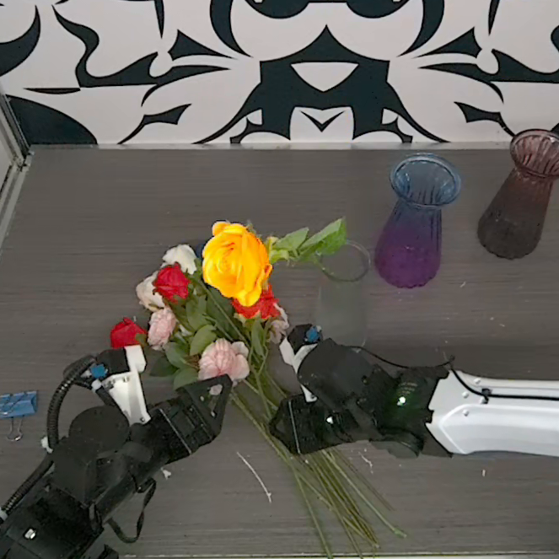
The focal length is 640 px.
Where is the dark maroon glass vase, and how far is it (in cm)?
(511, 222), 102.2 cm
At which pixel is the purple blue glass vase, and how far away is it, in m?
(423, 185), 0.938 m
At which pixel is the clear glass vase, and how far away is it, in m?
(342, 298), 0.885 m
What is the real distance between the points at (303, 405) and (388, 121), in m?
0.668
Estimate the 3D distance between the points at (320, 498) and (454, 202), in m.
0.431
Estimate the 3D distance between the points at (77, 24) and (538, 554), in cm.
104.2
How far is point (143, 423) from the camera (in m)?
0.712
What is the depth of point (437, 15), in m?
1.081
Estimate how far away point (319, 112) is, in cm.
123.8
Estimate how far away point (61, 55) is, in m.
1.120
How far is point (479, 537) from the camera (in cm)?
80.3
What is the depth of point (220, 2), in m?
1.044
